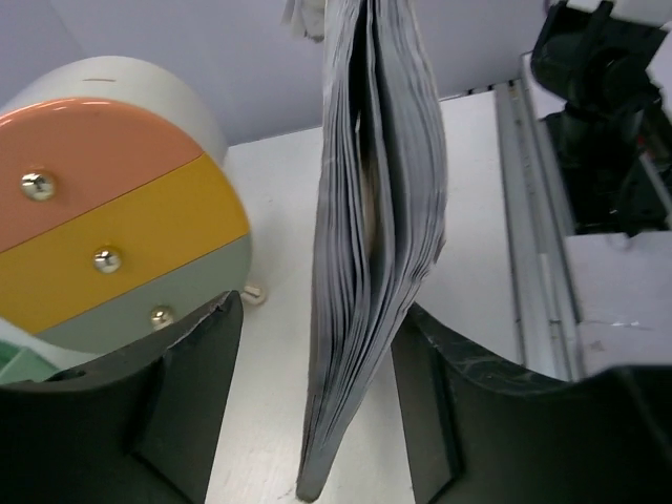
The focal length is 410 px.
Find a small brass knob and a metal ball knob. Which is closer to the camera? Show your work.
Small brass knob: pixel (162, 317), depth ≈ 37.8 cm
Metal ball knob: pixel (38, 186), depth ≈ 28.6 cm
Comparison: 28.6 < 37.8
Closer: metal ball knob
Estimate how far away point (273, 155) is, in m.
0.673
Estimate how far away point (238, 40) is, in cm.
69.2
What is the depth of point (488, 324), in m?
0.331
